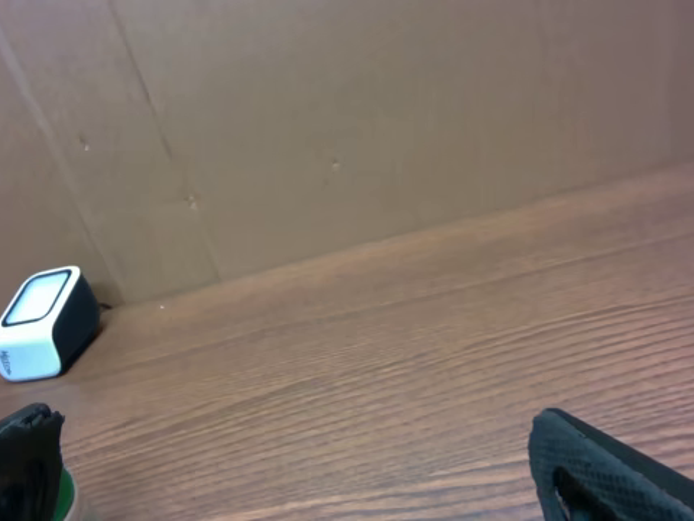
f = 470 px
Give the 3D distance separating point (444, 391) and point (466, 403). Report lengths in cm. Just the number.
2.0
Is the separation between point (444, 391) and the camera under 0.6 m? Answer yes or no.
Yes.
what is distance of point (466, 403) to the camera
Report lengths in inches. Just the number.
13.5
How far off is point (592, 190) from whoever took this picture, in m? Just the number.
0.606
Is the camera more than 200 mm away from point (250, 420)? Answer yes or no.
Yes.
